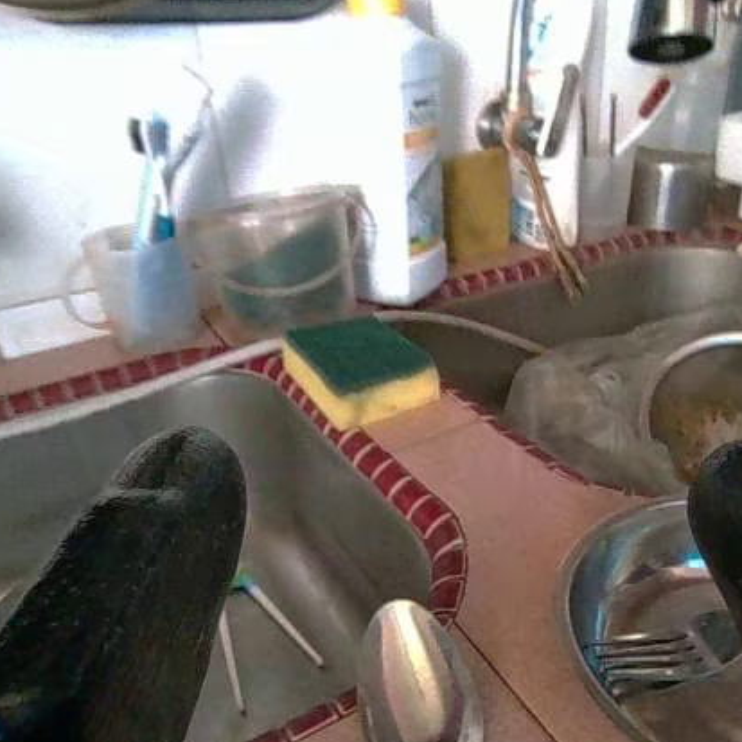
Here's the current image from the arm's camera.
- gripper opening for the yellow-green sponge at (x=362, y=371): 3.2 inches
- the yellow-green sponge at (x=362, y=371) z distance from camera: 16.8 inches
